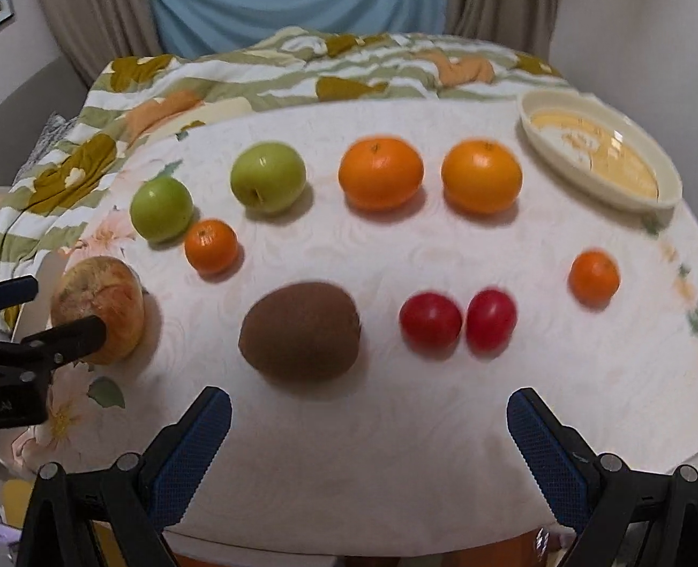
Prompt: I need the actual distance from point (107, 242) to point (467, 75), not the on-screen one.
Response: 35.3 inches.

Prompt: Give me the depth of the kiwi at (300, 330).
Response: 5.8 inches.

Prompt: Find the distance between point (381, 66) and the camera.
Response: 30.3 inches.

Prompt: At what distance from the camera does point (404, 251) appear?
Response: 8.3 inches.

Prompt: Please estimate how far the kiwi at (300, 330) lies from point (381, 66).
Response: 35.1 inches.

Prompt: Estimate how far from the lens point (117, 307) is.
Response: 6.3 inches.

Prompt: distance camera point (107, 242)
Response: 10.0 inches.

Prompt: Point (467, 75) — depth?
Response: 28.6 inches.

